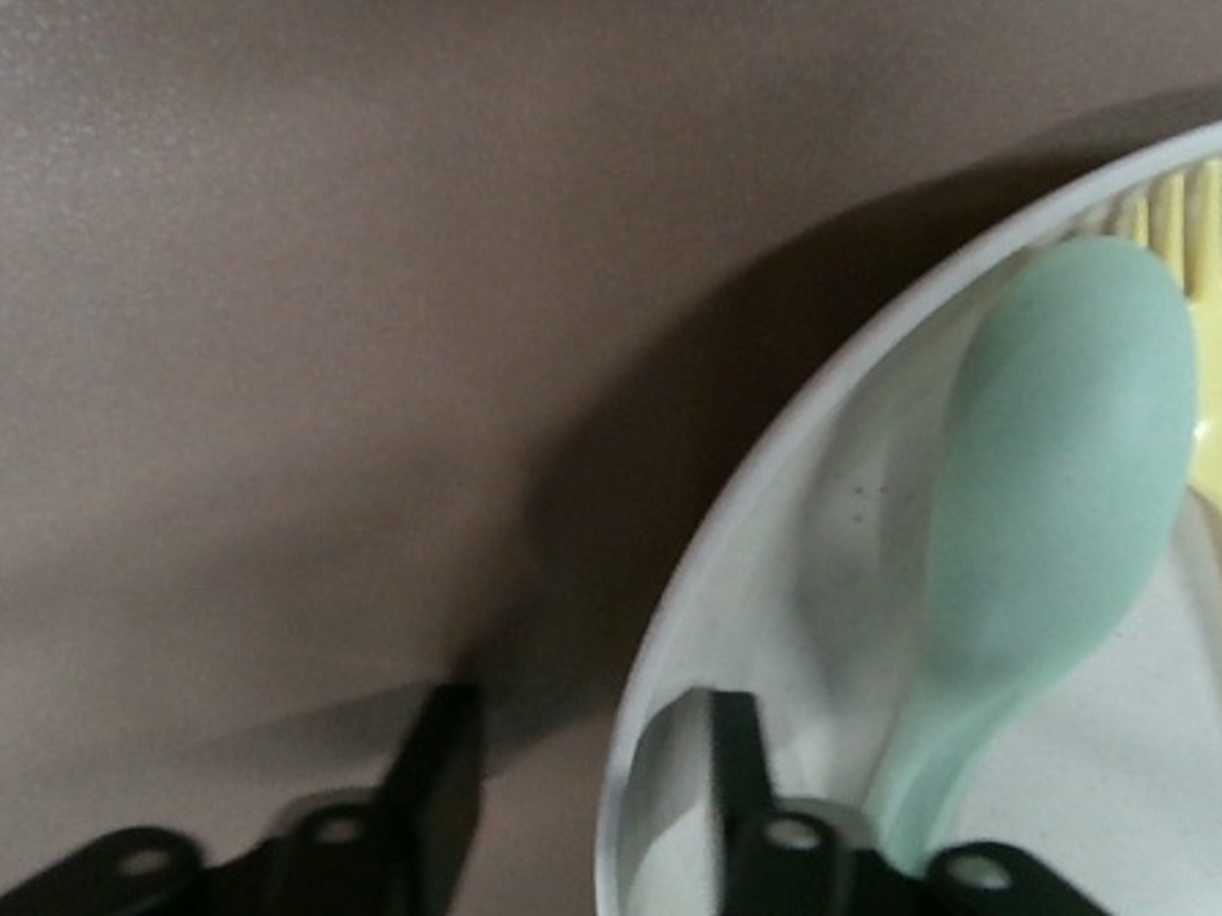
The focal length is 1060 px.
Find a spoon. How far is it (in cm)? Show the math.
Position in the image: (1073, 403)
Endpoints: (931, 540), (1143, 582)
Size in the image = sqrt((1143 - 931)^2 + (582 - 540)^2) = 216 px
Physical size: about 2.9 cm
Depth = focal length * physical size / size in the image = 1060 * 2.9 / 216 = 14.2 cm
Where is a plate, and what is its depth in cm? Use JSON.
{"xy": [1127, 780], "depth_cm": 19.2}
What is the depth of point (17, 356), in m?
0.130
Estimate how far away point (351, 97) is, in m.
0.128
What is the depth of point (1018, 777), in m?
0.186
